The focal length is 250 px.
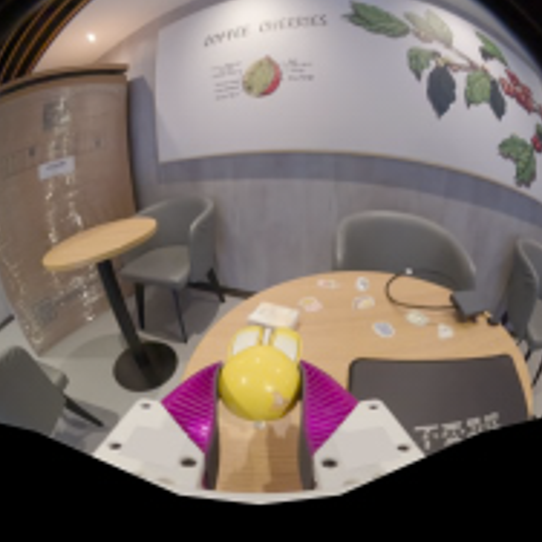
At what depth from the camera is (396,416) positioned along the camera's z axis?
21.6cm

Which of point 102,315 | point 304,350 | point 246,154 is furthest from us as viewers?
point 102,315

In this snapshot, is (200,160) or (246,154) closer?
(246,154)

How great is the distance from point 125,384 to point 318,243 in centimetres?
139.1

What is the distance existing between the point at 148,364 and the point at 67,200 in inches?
48.14

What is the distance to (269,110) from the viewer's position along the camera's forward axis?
1.17 metres

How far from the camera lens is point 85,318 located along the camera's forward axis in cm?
159.9

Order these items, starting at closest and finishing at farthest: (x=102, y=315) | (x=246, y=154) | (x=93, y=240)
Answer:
(x=93, y=240) < (x=246, y=154) < (x=102, y=315)

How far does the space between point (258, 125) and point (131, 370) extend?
1.57 metres

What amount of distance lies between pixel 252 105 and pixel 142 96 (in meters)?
0.96

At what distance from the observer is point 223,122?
1289mm

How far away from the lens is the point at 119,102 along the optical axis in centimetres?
131.0

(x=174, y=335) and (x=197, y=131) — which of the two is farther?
(x=174, y=335)

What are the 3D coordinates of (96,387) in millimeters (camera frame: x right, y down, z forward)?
(-1019, 686, 1093)

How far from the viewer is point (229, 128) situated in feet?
4.25

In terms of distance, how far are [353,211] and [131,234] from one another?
110.6 cm

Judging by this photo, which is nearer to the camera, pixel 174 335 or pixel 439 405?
pixel 439 405

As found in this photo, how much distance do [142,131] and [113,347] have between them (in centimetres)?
160.0

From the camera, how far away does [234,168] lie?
1.44m

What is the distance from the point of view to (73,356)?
129.1 cm

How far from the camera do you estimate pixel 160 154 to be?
1.54 m

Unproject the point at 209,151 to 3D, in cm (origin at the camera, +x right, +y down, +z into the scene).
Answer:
(-37.7, -74.6, 141.1)

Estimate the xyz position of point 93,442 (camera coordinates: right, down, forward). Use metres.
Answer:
(-0.829, 0.812, 0.733)
